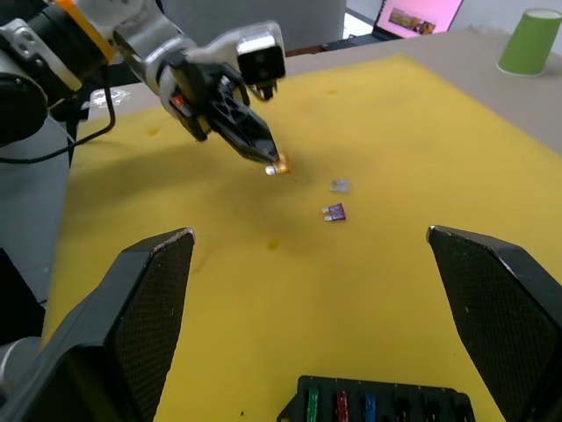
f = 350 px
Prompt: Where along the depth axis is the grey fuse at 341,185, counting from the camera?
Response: 33.9 centimetres

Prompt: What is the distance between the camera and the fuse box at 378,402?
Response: 18.1 centimetres

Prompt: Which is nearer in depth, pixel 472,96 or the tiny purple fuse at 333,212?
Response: The tiny purple fuse at 333,212

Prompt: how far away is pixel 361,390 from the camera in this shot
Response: 18.6 centimetres

